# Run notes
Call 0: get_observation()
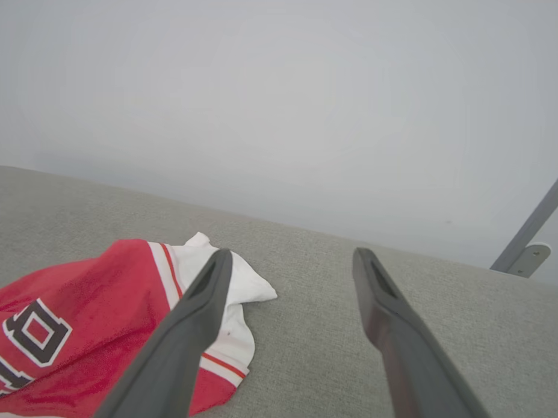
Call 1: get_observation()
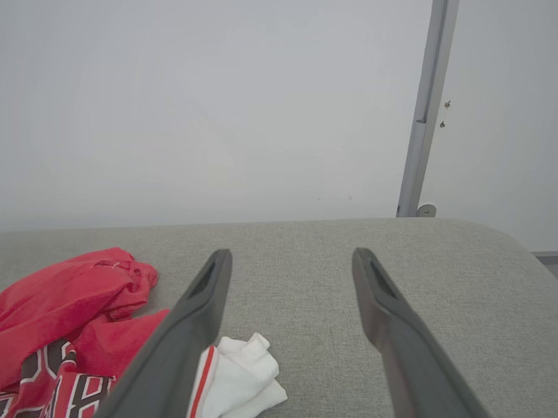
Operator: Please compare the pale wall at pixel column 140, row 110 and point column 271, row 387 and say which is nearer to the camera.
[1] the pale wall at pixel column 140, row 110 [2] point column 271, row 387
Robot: 2
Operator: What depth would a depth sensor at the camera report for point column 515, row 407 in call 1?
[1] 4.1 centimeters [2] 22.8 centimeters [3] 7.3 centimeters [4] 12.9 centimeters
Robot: 2
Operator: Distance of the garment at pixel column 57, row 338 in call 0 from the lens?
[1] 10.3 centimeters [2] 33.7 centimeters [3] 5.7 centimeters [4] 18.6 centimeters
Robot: 4
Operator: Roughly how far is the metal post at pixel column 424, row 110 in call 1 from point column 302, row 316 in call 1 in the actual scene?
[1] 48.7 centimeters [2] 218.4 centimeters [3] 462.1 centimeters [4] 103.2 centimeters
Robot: 1
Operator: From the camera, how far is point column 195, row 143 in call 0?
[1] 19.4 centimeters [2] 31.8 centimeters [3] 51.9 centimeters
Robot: 3
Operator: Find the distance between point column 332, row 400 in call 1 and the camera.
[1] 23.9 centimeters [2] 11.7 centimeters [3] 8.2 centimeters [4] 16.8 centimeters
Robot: 1
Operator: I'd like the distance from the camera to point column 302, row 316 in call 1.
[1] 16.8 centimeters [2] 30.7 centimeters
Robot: 2
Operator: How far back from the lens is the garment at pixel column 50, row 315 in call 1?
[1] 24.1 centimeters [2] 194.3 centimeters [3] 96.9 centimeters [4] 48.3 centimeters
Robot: 1
